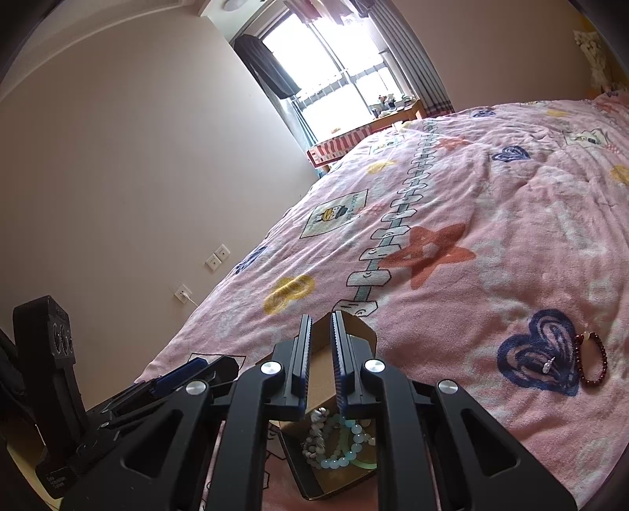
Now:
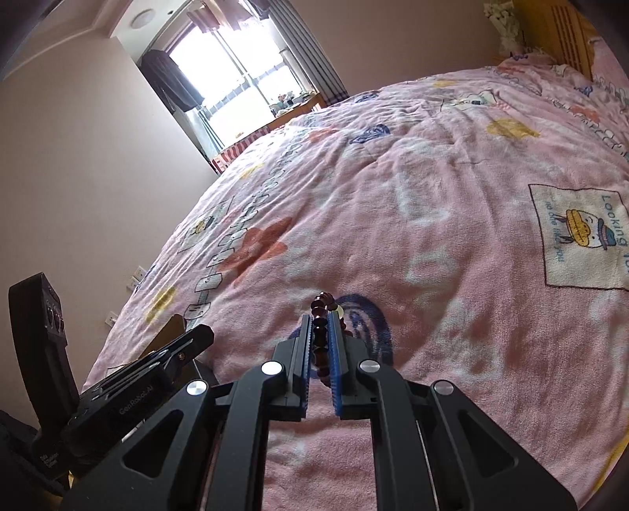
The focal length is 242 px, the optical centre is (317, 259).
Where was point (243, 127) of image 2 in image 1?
[338, 123]
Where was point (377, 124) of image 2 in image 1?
[514, 145]
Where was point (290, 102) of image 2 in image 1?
[391, 105]
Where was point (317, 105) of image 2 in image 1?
[418, 112]
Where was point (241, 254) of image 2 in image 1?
[413, 253]
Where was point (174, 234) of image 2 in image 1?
[288, 217]
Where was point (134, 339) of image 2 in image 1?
[242, 327]
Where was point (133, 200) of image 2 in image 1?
[225, 177]
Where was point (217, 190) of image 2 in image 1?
[339, 180]
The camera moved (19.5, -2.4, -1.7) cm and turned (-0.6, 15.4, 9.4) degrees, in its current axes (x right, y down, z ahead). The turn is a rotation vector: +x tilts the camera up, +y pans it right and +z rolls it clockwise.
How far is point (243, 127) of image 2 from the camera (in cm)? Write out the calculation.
In image 1: (338, 123)
Lens distortion: too large to triangulate
Depth ≈ 253.7 cm
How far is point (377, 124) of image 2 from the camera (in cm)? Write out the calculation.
In image 1: (514, 145)
Lens distortion: too large to triangulate
Depth ≈ 60.6 cm
